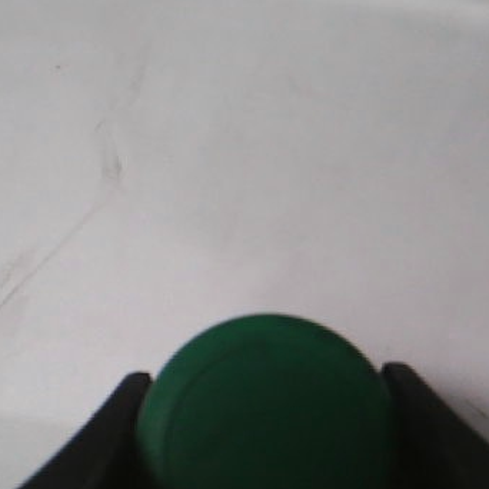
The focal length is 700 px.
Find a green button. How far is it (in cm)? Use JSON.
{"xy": [263, 432], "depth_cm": 9.1}
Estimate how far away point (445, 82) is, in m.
0.200
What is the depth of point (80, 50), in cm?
20.2
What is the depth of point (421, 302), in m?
0.182
